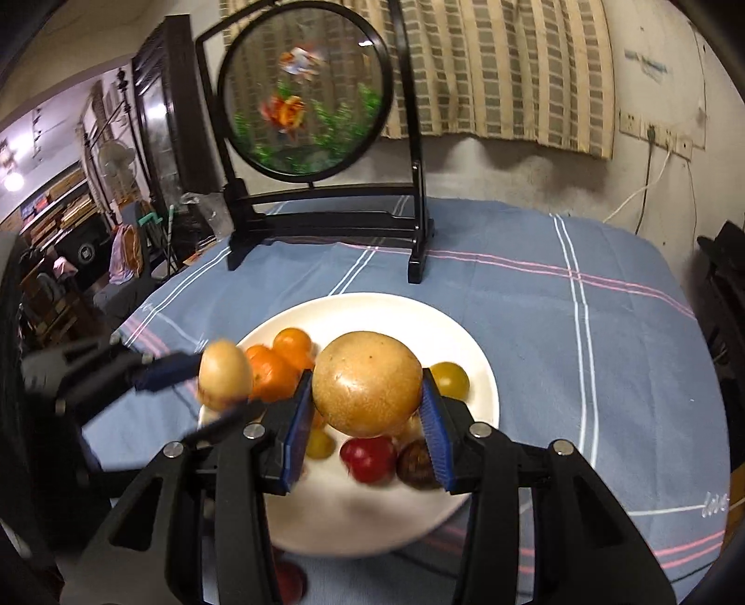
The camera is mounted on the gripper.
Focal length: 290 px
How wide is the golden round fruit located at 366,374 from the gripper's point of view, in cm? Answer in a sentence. From the image, the width of the golden round fruit located at 366,374 is estimated at 4 centimetres.
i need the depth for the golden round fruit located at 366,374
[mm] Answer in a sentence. Relative to the camera, the golden round fruit located at 366,374 sits at a depth of 99 millimetres.
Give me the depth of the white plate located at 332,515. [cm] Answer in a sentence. The white plate located at 332,515 lies at roughly 16 centimetres from the camera.
